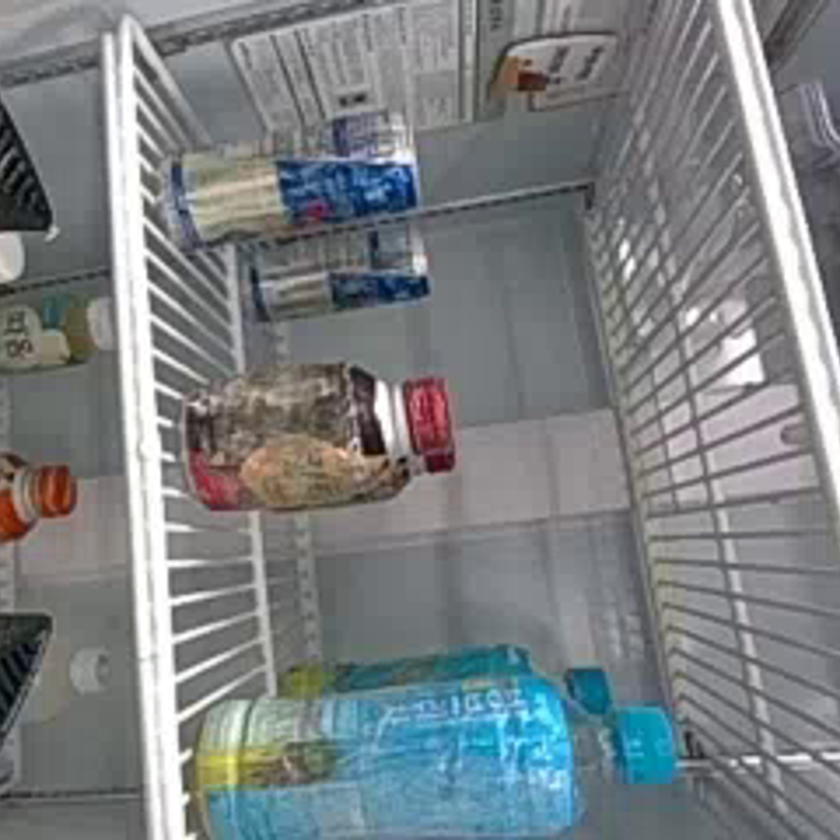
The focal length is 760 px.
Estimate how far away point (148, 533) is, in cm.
33.3
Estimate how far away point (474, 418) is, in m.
0.66
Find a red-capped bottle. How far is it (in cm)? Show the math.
Pixel: (288, 435)
Edge pixels: (183, 437), (453, 437)
Size in pixels = 453 - 183 = 270 px
True size ≈ 13.0 cm
Distance = focal length * true size / size in pixels = 760 * 13.0 / 270 = 36.6 cm
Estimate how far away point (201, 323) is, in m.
0.50
